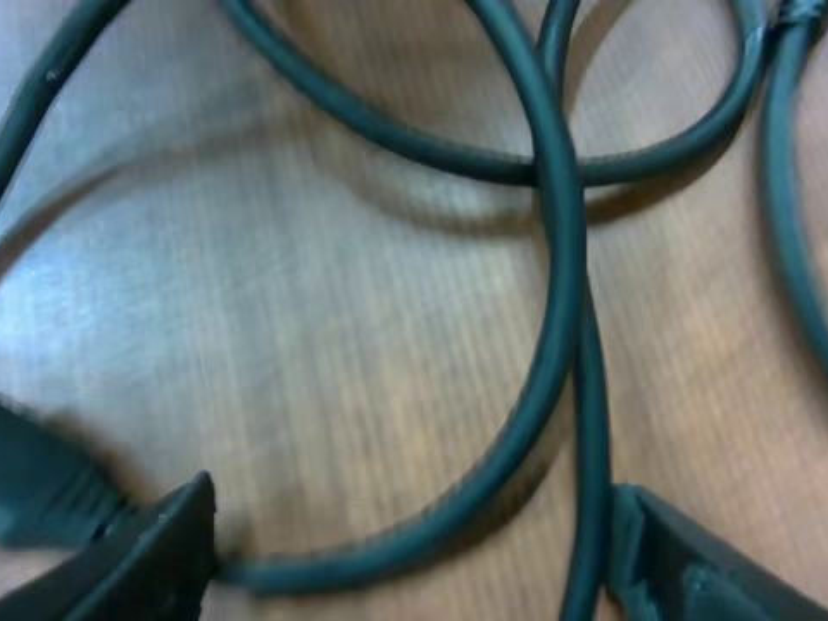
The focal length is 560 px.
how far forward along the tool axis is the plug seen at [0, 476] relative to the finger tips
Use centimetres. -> approximately 0.6 cm
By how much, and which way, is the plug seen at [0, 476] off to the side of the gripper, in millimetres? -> left 75 mm
